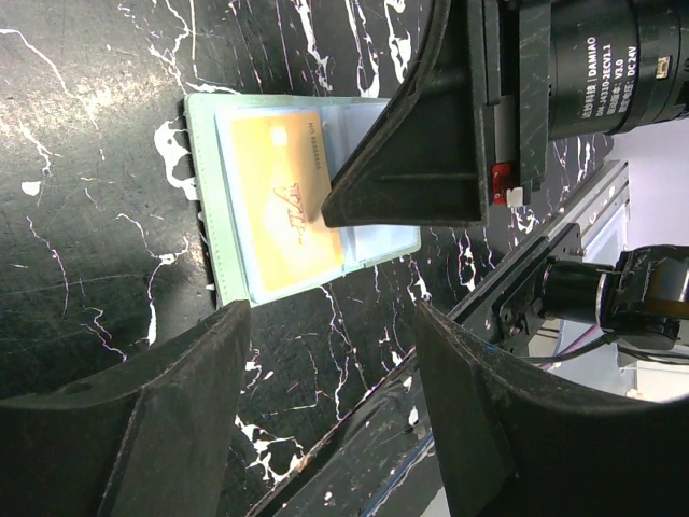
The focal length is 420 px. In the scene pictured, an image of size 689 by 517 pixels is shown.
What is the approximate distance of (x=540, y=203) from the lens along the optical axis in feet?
1.442

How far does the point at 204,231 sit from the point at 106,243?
4.3 cm

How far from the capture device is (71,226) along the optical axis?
165 mm

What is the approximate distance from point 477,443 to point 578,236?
50.0 centimetres

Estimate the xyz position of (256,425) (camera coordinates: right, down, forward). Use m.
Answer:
(-0.044, 0.091, 0.232)

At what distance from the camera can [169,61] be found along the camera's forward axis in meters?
0.184

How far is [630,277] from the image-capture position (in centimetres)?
36.9

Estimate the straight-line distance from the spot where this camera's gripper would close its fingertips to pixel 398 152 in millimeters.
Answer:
84

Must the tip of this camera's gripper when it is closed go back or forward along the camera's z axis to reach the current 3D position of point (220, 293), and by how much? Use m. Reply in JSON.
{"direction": "forward", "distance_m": 0.057}

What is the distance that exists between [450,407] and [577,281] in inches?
14.72

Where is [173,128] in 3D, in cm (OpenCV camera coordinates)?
(-7.3, -6.0, 18.8)

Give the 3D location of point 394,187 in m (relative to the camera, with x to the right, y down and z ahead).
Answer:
(0.027, -0.035, 0.200)

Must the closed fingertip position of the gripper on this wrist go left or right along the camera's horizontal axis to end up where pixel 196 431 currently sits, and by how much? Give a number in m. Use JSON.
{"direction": "left", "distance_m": 0.029}

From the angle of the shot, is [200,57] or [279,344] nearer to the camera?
[200,57]

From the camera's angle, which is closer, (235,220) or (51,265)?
(51,265)

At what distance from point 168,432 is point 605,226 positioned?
654 millimetres

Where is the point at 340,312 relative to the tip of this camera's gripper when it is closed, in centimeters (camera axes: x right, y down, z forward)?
(0.4, 1.4, 11.6)

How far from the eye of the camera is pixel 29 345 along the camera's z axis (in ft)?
0.524

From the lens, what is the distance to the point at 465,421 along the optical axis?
0.301ft

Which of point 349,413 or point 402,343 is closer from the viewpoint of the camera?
point 349,413

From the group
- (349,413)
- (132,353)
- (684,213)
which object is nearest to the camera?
(132,353)

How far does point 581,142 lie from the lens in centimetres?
49.8

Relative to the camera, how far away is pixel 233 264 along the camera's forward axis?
21.0 centimetres

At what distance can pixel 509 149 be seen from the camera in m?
0.178

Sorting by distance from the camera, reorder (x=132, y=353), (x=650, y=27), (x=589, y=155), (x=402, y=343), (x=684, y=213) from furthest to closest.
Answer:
(x=684, y=213)
(x=589, y=155)
(x=402, y=343)
(x=132, y=353)
(x=650, y=27)

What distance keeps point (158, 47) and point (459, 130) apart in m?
0.134

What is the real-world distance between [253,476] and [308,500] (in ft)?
0.178
